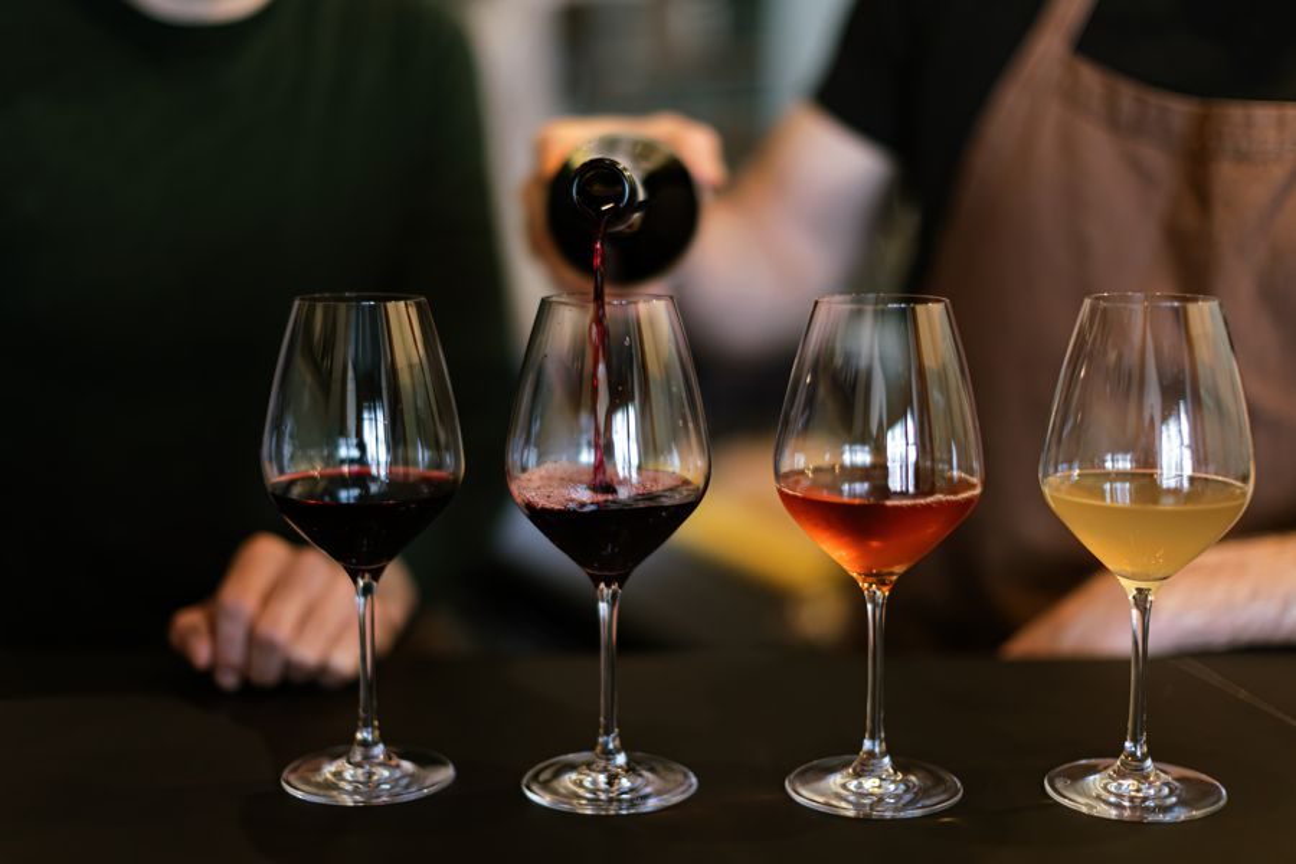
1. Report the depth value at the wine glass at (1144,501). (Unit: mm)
936 mm, roughly.
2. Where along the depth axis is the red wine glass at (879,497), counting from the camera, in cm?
That's 94.0 cm.
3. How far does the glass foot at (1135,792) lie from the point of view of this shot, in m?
Estimated at 0.924 m.
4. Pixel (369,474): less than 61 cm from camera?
no
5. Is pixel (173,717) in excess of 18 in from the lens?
yes
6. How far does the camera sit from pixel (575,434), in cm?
Close to 93.9 cm.
